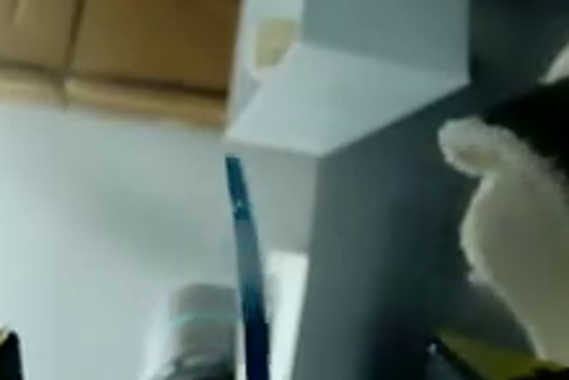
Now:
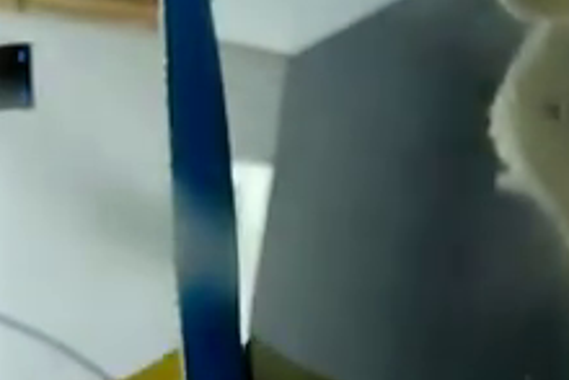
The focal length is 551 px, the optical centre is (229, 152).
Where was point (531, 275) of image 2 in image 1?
[520, 345]
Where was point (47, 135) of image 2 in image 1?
[90, 227]
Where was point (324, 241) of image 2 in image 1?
[353, 326]
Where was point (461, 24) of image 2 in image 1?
hidden
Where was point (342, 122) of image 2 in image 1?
[368, 220]
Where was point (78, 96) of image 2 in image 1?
[120, 191]
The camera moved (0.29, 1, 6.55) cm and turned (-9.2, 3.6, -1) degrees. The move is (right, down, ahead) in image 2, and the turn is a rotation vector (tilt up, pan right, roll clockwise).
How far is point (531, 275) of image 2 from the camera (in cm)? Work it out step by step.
Match in image 1: (520, 345)
Lens distortion: too large to triangulate
Depth by eye: about 23.7 cm
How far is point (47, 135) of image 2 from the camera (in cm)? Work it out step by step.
Match in image 1: (90, 227)
Lens distortion: too large to triangulate
Depth by eye: about 145.9 cm
